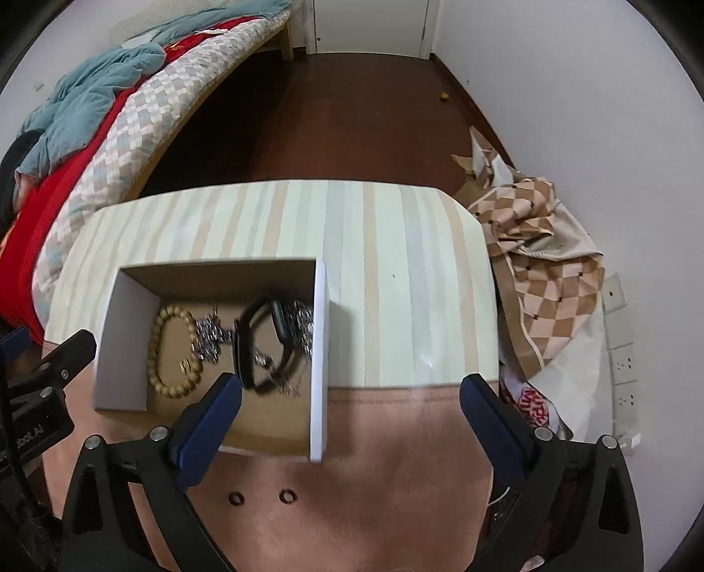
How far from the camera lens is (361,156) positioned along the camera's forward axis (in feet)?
3.060

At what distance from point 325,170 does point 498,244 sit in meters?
0.673

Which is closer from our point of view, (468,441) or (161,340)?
(468,441)

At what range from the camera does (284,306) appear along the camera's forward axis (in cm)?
20.6

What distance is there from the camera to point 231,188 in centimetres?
28.1

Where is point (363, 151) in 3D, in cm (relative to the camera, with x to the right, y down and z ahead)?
(5.2, -57.4, 94.4)

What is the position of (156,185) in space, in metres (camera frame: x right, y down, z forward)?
(-0.840, -0.493, 0.877)

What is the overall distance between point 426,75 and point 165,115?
167.6 centimetres

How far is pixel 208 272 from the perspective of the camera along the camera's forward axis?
180mm

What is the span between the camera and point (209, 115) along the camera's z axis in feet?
3.540

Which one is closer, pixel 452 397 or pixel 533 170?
pixel 452 397

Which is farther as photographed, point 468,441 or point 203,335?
point 203,335

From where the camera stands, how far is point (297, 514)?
0.166 metres

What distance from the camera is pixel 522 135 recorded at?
2.430 ft

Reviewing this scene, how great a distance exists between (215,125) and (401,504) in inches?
60.08

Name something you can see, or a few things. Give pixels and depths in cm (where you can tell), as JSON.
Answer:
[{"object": "striped cloth", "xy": [374, 264], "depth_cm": 24.6}, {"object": "silver chain necklace", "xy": [211, 337]}, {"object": "beige bead bracelet", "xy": [164, 352]}, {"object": "white cardboard box", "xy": [320, 365], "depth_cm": 14.4}, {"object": "black watch", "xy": [253, 348], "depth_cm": 21.2}, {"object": "checkered bag", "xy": [541, 273], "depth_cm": 53.2}]

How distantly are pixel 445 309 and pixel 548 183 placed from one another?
1.783ft

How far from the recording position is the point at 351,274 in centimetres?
24.3
